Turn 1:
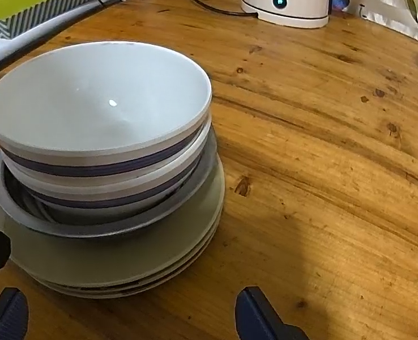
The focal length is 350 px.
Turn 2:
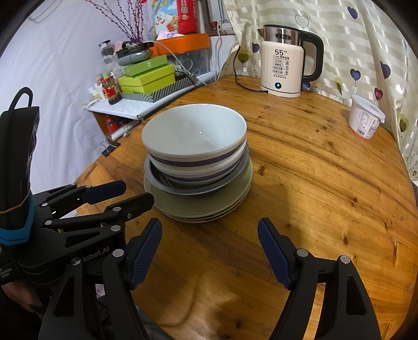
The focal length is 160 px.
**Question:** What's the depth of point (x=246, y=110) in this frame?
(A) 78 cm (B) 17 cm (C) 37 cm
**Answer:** C

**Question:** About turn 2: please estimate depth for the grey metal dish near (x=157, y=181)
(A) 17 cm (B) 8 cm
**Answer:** A

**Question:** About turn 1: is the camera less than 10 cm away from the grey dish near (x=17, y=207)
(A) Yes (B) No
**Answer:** B

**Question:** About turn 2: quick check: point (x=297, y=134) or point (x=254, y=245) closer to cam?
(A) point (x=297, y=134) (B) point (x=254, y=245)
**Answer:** B

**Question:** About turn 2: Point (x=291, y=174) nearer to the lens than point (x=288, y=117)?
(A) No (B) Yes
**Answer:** B

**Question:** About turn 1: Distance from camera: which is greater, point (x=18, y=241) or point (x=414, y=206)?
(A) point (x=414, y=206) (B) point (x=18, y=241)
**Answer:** A

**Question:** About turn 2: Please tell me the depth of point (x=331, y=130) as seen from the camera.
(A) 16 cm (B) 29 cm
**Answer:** B

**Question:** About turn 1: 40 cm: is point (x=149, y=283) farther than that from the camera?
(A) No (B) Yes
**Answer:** A

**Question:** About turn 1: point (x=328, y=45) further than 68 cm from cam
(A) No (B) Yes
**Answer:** A

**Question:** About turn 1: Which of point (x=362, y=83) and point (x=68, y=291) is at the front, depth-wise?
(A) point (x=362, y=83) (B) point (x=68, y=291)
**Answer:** B

